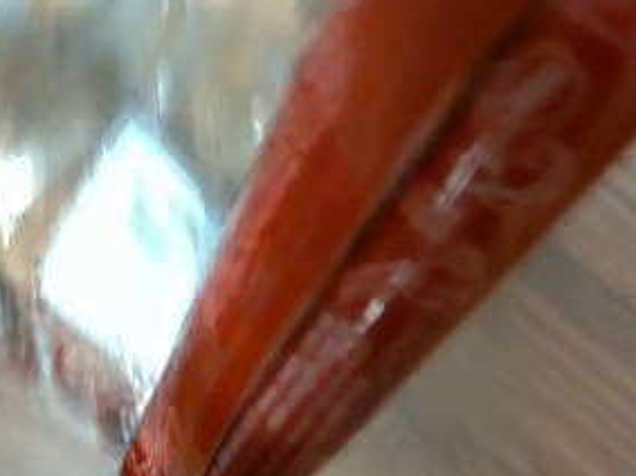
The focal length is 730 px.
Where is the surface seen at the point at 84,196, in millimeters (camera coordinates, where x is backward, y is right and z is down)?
(-155, -51, -9)

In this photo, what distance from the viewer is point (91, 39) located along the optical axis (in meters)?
0.149

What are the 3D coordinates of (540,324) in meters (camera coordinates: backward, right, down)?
(-0.156, 0.044, 0.018)

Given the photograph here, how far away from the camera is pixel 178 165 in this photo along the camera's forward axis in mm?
152

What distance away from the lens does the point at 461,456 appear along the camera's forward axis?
0.556ft

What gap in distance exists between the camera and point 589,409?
0.525 ft

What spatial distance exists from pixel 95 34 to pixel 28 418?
0.108 meters

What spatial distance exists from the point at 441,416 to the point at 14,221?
0.106 meters

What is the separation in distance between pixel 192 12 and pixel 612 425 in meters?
0.121

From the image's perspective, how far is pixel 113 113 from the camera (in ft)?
0.498

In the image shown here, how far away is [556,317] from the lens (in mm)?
155

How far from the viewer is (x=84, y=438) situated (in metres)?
0.190

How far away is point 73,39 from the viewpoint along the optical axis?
0.488 feet

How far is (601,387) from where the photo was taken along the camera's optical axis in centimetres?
15.8

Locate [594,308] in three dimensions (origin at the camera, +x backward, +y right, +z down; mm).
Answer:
(-153, 53, 14)

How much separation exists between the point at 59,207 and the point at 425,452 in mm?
100

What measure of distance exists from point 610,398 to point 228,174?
0.091m
